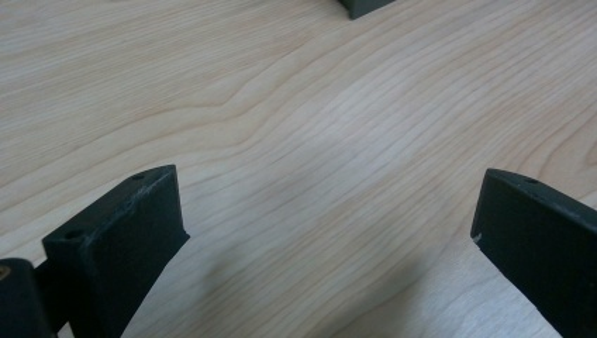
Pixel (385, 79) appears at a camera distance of 161 millimeters.
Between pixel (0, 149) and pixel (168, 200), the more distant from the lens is pixel (0, 149).
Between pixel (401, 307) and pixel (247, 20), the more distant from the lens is pixel (247, 20).
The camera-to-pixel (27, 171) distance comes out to 132 millimeters.
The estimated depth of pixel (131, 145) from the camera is 139 millimeters.
